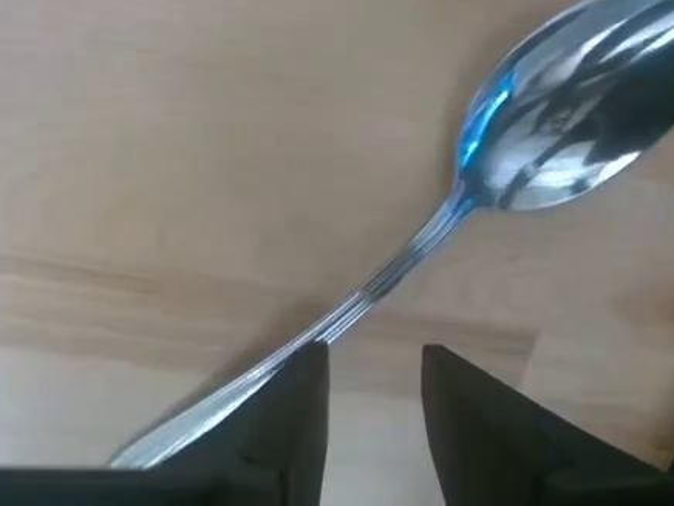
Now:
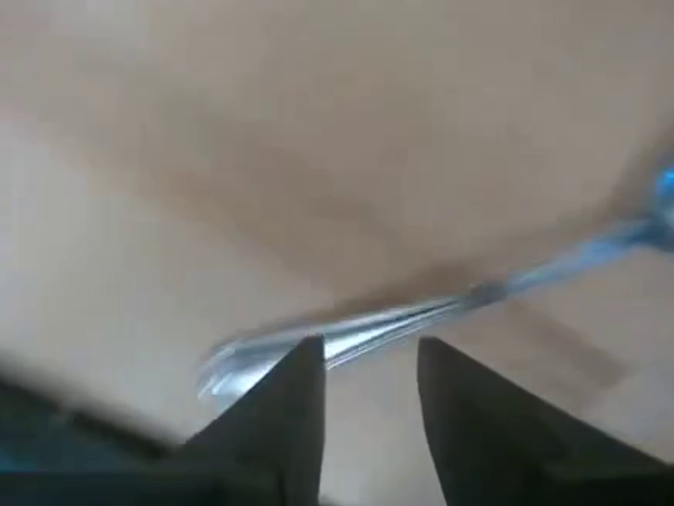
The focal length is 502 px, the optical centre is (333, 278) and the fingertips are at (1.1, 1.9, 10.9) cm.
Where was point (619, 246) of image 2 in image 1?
[456, 215]
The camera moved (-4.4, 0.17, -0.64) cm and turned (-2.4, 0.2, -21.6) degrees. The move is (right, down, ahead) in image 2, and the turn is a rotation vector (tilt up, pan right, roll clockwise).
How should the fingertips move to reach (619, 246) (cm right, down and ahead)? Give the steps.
In image 1: (456, 215)
Lens distortion: small
Without the rotation = (456, 215) rotated by (2.4, -0.2, 21.6) degrees = (473, 244)
Shift in x = 473 - 619 = -146 px
Pixels from centre = 473 - 333 = 140 px
Depth = (focal length * move right - pixels from centre * move ahead) / shift = (502 * (-4.4) - 140 * (-0.64)) / (-146) = (-2208.8 - (-89.6)) / (-146) = -2119.2 / (-146) = 14.5 cm
Right of the camera = (x - centre x) * depth / focal length = (619 - 333) * 14.5 / 502 = 8.3 cm
Down from the camera = (y - centre y) * depth / focal length = (246 - 278) * 14.5 / 502 = -0.9 cm
Offset = (right, down, depth) - fingertips = (8.3, -0.9, 14.5) - (1.1, 1.9, 10.9) = (7.2, -2.8, 3.6) cm
Is that point where the fingertips would close? no
